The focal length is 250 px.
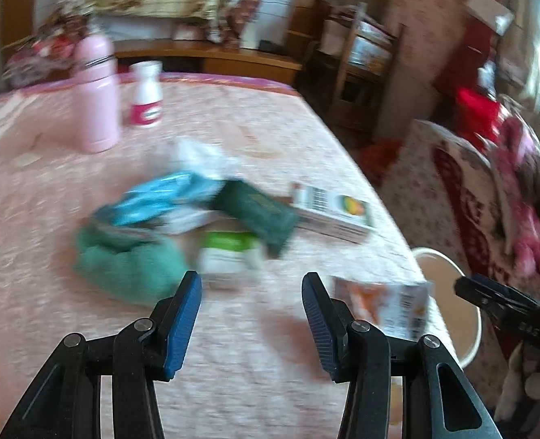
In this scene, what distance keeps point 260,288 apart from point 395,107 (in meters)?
1.614

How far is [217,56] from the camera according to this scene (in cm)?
112.6

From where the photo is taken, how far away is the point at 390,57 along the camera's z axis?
1.161m

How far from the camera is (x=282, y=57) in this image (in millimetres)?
1299

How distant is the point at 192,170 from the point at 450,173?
797 mm

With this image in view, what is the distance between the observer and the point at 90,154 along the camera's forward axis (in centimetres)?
28.2

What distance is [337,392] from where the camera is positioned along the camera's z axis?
168 mm

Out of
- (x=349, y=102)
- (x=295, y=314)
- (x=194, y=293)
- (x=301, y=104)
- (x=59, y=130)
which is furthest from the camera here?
(x=349, y=102)

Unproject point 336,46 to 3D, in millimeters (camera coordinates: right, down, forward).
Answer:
(409, -999, 1165)

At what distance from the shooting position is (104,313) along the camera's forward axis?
16.2cm

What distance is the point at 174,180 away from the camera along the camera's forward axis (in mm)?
220

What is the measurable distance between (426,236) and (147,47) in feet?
5.253

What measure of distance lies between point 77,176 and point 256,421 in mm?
333

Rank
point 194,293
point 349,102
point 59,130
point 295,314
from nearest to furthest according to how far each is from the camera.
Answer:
1. point 194,293
2. point 295,314
3. point 59,130
4. point 349,102

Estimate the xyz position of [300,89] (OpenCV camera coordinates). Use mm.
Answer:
(229, -908, 1582)

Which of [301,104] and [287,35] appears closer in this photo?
[301,104]

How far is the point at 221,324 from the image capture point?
0.621ft

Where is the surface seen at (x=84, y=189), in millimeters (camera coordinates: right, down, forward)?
(-221, -36, 239)

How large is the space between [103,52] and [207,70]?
1144mm

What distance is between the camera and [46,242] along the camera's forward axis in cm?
18.0

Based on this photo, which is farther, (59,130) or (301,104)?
(301,104)

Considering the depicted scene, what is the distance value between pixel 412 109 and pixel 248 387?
5.788 ft
